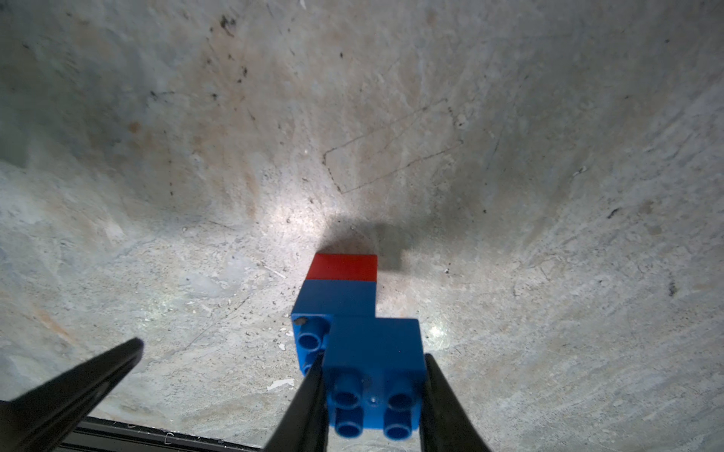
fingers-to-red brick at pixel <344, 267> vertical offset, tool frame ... Up by 0.017m.
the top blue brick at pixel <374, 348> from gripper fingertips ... 0.016m.
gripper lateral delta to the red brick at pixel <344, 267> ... Left by 0.012m.
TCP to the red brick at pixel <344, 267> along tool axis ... 0.036m.
